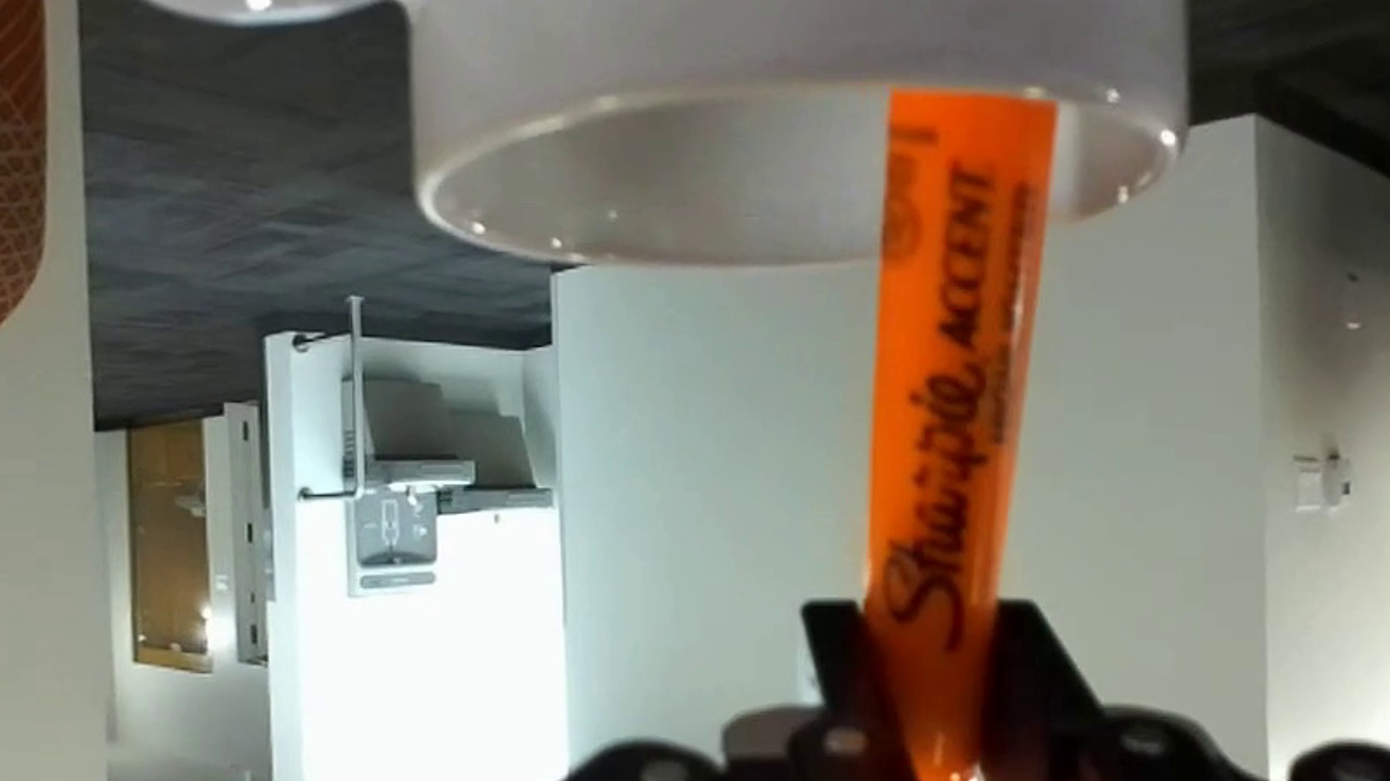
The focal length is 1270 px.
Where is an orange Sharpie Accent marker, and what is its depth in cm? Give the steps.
Position in the image: (957, 370)
Edges: (871, 456), (1013, 470)
Size in the image = sqrt((1013 - 871)**2 + (470 - 456)**2) = 143 px
Actual size ~ 1.6 cm
Distance from the camera = focal length * actual size / size in the image = 1270 * 1.6 / 143 = 14.2 cm
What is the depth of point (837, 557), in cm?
377.4
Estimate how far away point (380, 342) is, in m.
5.53
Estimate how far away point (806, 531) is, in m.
3.85
